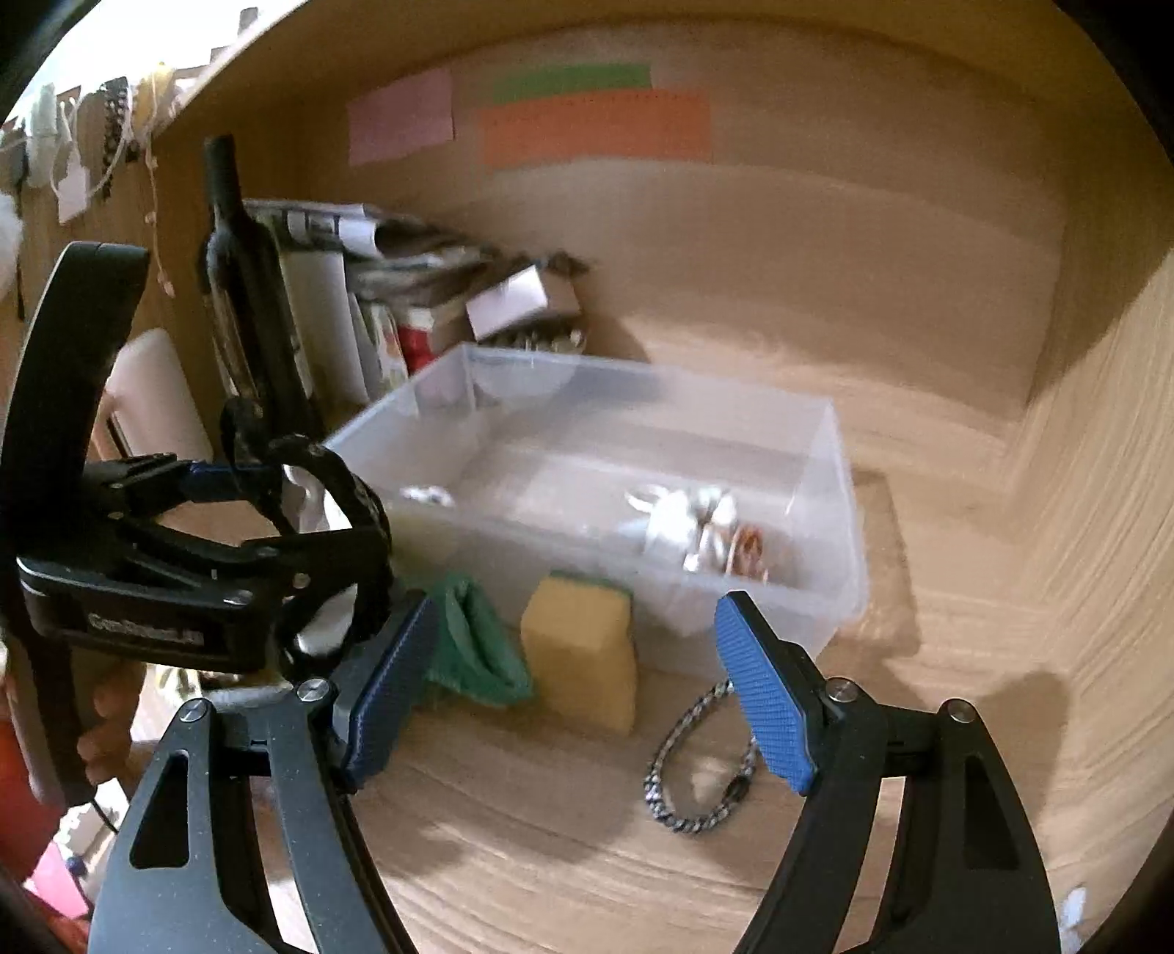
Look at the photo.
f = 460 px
How wide is the yellow sponge, so I know how far to open the claw?
A) 8cm
B) 4cm
B
Distance between the dark bottle at [254, 326] and the yellow sponge at [577, 643] please
A) 72cm
B) 20cm
C) 30cm
D) 47cm
C
